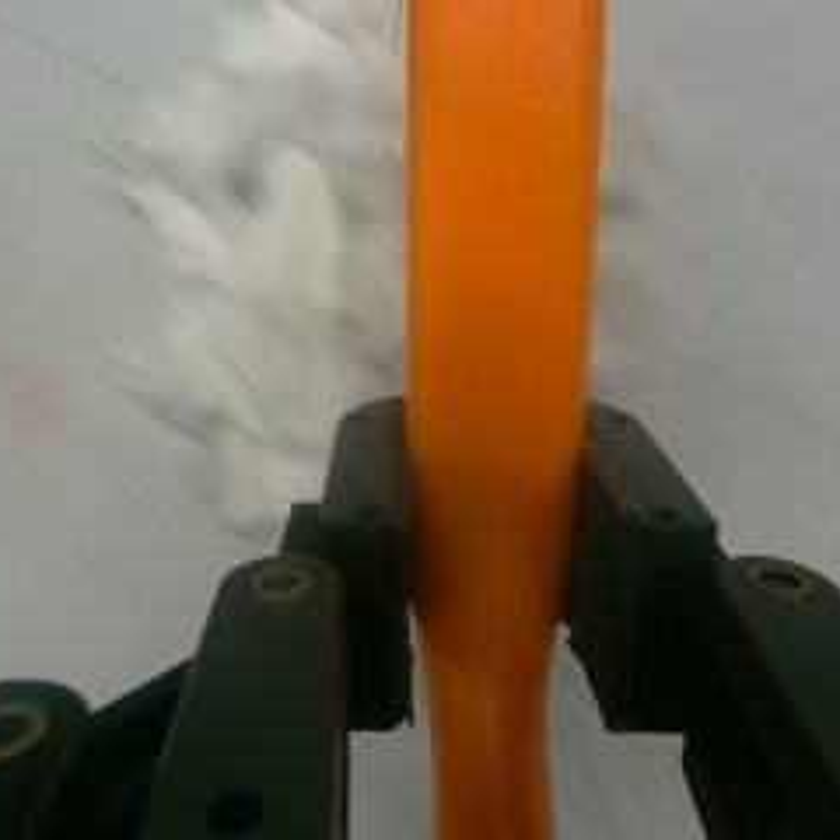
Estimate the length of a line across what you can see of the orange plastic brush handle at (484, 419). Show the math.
True size ≈ 2.0 cm
Edge pixels: (407, 419), (582, 419)
Size in pixels = 582 - 407 = 175 px
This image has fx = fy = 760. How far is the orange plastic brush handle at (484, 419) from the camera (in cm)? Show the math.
Distance = focal length × true size / size in pixels = 760 × 2.0 / 175 = 8.7 cm
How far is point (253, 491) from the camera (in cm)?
18.8
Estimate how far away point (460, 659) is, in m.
0.094
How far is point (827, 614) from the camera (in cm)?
6.7
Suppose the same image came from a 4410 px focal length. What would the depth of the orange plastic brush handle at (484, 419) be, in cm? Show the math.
Distance = focal length × true size / size in pixels = 4410 × 2.0 / 175 = 50.4 cm
